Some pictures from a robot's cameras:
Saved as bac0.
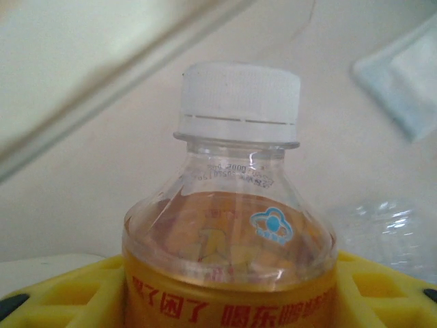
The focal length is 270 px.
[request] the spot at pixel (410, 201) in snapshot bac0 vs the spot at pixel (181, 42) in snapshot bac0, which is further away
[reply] The spot at pixel (181, 42) in snapshot bac0.
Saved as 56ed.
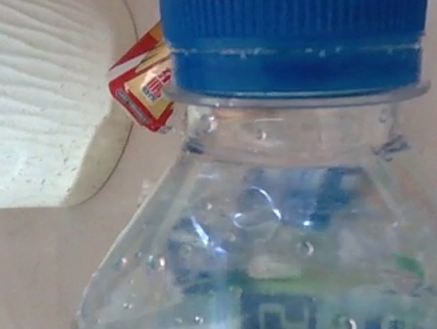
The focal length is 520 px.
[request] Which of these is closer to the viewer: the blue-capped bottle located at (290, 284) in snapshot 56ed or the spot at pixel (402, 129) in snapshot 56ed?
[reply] The blue-capped bottle located at (290, 284) in snapshot 56ed.
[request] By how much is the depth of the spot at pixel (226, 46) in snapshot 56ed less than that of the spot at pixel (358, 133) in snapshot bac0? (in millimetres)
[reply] 201 millimeters.
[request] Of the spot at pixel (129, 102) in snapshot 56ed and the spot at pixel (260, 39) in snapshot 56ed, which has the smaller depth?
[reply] The spot at pixel (260, 39) in snapshot 56ed.
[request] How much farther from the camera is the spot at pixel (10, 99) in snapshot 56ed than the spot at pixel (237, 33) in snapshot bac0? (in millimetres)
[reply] 79 millimeters.
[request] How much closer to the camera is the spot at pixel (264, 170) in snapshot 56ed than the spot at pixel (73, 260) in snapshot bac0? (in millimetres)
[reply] 178 millimeters.
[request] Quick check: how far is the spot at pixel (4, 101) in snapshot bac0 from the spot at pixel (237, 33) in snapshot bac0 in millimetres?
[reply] 265 millimeters.
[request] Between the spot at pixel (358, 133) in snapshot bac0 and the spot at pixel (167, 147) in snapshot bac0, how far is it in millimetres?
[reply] 199 millimeters.
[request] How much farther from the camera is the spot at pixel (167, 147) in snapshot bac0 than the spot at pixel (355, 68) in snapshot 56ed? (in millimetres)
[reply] 230 millimeters.
